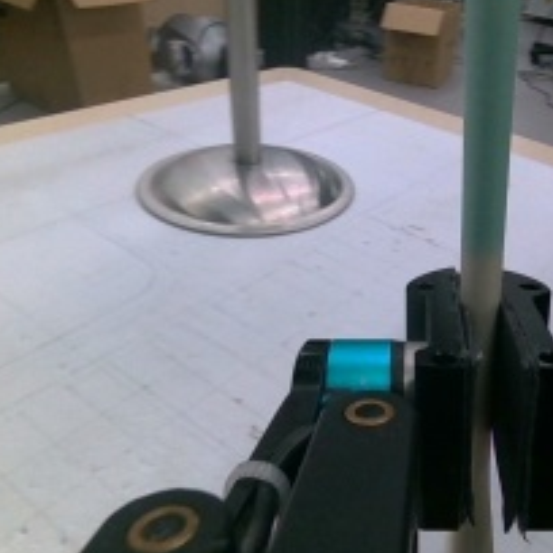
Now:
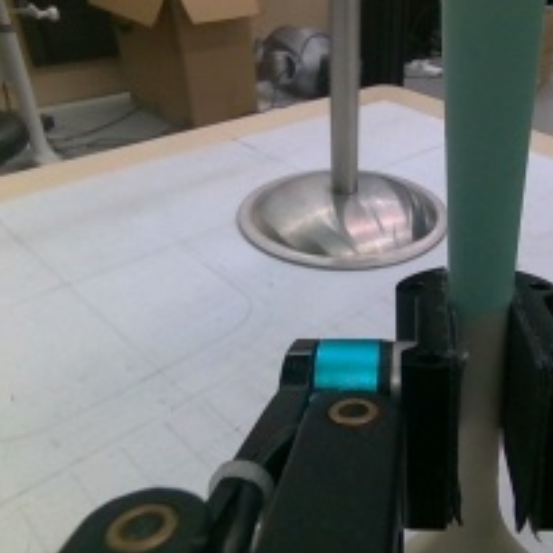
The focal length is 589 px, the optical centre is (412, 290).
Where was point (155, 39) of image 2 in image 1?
[35, 25]
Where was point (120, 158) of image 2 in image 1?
[2, 135]
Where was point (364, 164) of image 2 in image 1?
[267, 138]
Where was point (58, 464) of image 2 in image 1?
out of view
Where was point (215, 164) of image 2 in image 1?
[109, 139]
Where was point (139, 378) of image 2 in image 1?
[36, 345]
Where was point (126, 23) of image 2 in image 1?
out of view
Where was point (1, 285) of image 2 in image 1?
out of view
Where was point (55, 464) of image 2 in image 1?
out of view
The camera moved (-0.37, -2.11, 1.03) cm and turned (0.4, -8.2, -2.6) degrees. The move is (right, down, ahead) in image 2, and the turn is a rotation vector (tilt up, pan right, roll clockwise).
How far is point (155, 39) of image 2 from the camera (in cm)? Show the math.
Match in image 1: (35, 25)
Lens distortion: small
Without the rotation = (35, 25) rotated by (-0.4, 8.2, 2.6) degrees = (156, 35)
Shift in y = 35 − 39 = -4 px, too small to triangulate
Depth ≈ 205.9 cm
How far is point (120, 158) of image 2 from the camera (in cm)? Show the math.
Match in image 1: (2, 135)
Lens distortion: too large to triangulate
Depth ≈ 47.8 cm
